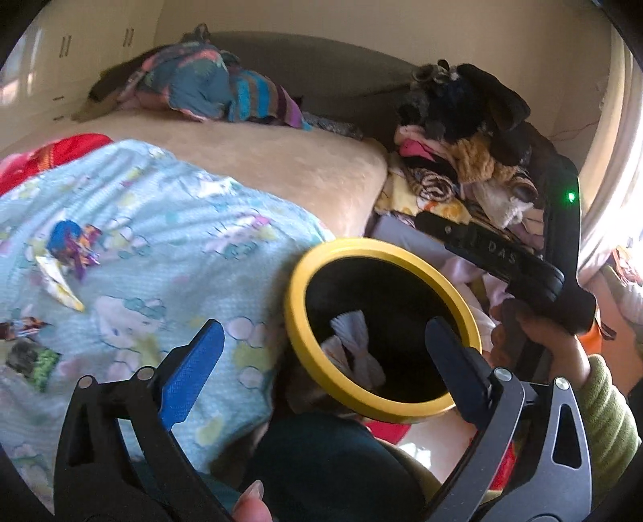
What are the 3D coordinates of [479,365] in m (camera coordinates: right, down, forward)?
(0.058, 0.041, 0.071)

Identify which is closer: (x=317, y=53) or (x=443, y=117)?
(x=443, y=117)

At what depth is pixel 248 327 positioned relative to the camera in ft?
0.799

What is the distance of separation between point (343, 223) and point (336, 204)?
0.046 meters

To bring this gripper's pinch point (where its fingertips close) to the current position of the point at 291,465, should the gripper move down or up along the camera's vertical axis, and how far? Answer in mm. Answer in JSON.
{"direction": "down", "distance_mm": 133}

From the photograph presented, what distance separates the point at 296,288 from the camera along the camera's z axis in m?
0.268

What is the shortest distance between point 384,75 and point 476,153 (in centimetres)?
87.7

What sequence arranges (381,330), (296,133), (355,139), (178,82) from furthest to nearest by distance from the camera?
(355,139) > (296,133) > (178,82) > (381,330)

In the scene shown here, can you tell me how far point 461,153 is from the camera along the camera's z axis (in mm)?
808

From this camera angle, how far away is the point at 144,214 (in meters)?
0.307

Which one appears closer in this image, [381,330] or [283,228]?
[283,228]

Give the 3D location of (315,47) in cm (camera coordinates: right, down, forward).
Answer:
(-3.9, -139.7, 122.6)

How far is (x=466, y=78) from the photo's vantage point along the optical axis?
28.93 inches

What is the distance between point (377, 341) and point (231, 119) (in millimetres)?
1042

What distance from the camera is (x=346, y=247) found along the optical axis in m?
0.364

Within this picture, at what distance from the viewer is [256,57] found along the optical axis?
4.383ft

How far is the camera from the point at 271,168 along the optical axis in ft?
2.005

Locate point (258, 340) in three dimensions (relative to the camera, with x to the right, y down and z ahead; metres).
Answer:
(-0.066, 0.089, 0.243)

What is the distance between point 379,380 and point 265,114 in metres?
1.110

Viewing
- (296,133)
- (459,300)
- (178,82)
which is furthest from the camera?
(296,133)

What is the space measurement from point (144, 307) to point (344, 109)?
5.092ft

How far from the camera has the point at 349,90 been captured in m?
1.302

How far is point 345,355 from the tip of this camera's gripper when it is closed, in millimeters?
344

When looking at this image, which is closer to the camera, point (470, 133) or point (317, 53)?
point (470, 133)

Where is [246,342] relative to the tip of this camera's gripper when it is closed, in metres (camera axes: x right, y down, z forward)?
(-0.075, 0.053, 0.101)

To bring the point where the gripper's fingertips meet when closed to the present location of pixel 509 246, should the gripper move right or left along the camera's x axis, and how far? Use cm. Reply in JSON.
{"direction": "right", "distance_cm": 12.4}

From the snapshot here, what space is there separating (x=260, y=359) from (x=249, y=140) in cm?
76.7
